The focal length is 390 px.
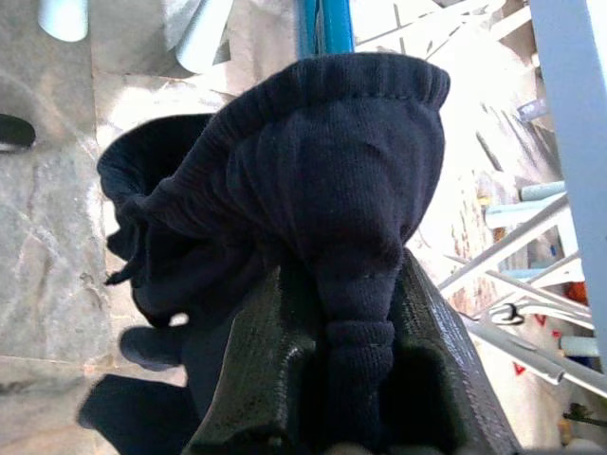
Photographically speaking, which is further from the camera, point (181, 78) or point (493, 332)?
point (181, 78)

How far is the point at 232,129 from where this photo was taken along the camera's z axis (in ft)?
0.245

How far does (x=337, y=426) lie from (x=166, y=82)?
37.70 inches

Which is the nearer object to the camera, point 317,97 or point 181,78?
point 317,97

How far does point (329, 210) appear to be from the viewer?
0.063m

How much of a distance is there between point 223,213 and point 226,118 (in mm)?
28

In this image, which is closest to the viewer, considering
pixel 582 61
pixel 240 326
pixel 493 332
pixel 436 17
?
pixel 240 326

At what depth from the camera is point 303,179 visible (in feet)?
0.214

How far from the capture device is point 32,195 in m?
0.705

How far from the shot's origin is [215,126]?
0.250 ft

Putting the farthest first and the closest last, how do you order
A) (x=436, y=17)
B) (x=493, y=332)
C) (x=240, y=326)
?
(x=436, y=17) > (x=493, y=332) > (x=240, y=326)

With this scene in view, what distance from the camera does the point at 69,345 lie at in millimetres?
699

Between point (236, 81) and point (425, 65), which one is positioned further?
point (236, 81)

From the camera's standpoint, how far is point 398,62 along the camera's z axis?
0.216 ft

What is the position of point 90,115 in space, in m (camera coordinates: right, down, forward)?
(-0.433, -0.224, 0.783)

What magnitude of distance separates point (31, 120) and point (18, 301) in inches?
13.21

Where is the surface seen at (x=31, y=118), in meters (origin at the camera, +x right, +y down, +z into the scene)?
(-0.512, -0.200, 0.725)

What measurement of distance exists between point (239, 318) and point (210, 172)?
35 mm

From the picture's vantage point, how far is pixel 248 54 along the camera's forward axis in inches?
40.45

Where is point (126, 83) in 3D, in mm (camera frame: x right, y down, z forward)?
(-383, -307, 836)

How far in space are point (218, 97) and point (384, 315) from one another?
3.207 feet

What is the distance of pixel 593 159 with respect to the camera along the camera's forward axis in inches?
11.36

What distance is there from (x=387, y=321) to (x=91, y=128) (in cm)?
86.9
